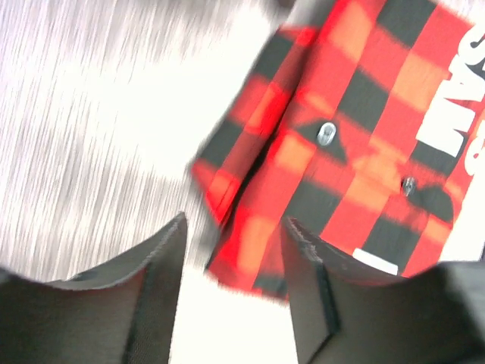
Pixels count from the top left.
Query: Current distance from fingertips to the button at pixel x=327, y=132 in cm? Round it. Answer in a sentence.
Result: The fingertips are 11 cm from the button at pixel x=327, y=132.
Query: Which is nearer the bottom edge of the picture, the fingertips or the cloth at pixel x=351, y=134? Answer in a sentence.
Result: The fingertips are nearer the bottom of the picture than the cloth at pixel x=351, y=134.
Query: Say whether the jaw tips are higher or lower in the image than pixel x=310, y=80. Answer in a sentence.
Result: The jaw tips are lower in the image.
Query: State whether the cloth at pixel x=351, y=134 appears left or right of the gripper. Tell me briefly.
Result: Right!
